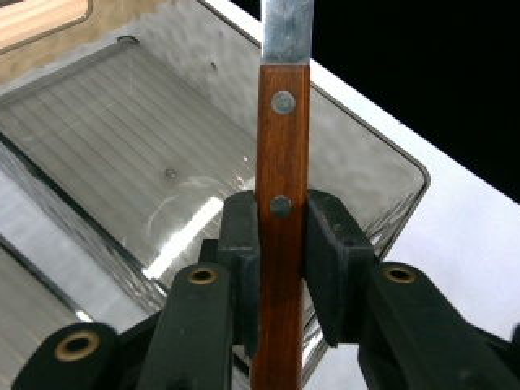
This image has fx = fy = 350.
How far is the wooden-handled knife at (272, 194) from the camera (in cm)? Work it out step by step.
Actual size: about 1.3 cm
Edge pixels: (255, 194), (305, 195)
Size in the image = sqrt((305 - 255)^2 + (195 - 194)^2) = 50 px
Depth = focal length * actual size / size in the image = 350 * 1.3 / 50 = 9.1 cm
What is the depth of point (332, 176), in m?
0.255
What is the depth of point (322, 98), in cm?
21.9
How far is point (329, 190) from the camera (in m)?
0.267
